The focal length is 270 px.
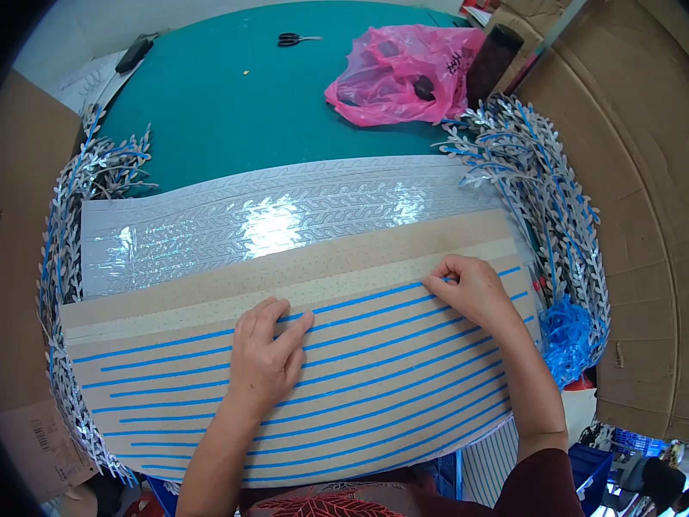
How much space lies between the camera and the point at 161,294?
33.7 cm

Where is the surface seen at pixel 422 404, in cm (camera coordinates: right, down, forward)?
(10.8, 20.7, 32.2)

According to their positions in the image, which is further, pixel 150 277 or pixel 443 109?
pixel 443 109

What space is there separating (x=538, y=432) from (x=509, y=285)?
253mm

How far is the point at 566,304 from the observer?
1.045 ft

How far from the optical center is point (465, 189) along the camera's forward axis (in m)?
0.42

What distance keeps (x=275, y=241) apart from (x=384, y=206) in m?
0.17

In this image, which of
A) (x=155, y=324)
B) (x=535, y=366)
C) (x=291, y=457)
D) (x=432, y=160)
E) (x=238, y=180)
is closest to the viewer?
(x=535, y=366)

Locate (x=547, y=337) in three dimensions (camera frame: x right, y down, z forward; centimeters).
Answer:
(35.4, 13.9, 35.1)

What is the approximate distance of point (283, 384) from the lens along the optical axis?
29.1 cm

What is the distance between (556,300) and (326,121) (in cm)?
53.8

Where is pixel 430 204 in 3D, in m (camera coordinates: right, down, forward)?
(0.139, -0.089, 0.410)

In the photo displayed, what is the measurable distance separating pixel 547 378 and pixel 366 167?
424 millimetres

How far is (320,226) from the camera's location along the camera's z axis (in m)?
0.39

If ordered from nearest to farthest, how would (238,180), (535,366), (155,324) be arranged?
(535,366), (155,324), (238,180)

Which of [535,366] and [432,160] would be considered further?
[432,160]

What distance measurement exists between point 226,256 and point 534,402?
48.1 centimetres

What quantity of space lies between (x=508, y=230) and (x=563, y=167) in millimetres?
169

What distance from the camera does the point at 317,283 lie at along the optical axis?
36.5 cm

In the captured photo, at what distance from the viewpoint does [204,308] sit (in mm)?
340

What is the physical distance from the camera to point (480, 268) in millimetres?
308

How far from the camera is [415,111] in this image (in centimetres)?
42.4

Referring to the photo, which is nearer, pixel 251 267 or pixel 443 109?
pixel 251 267
